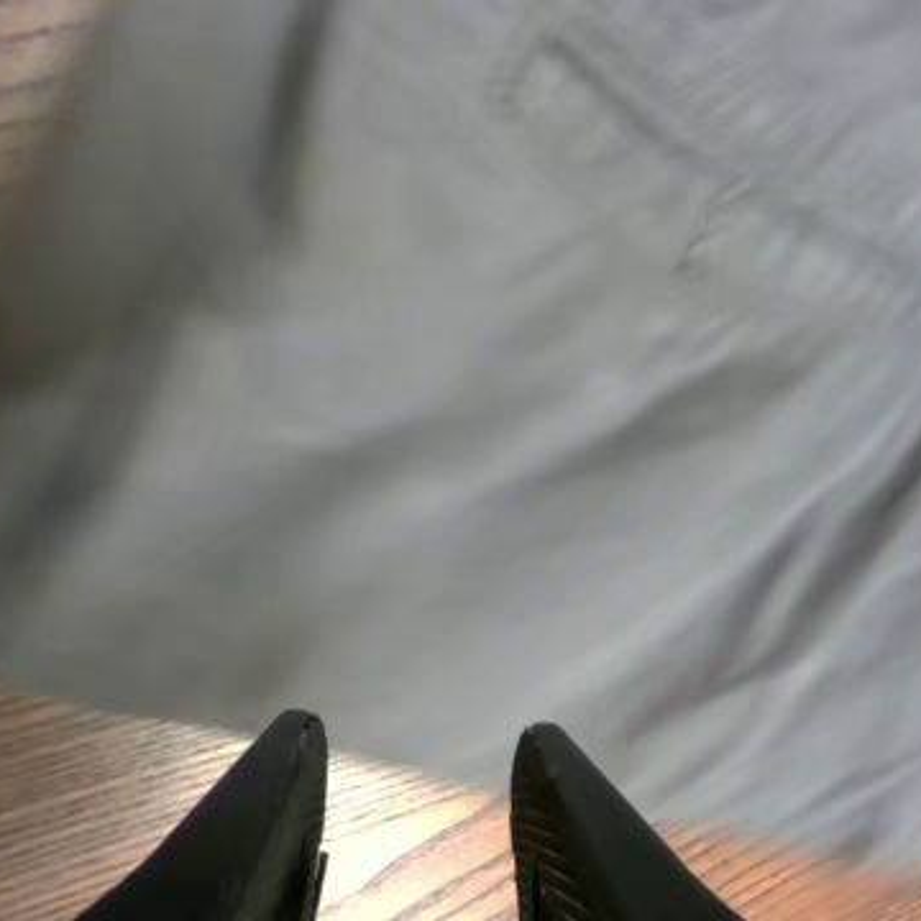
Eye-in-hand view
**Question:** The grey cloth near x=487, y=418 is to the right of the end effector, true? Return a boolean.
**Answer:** true

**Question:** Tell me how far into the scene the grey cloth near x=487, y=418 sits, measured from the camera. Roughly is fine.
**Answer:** 21 cm

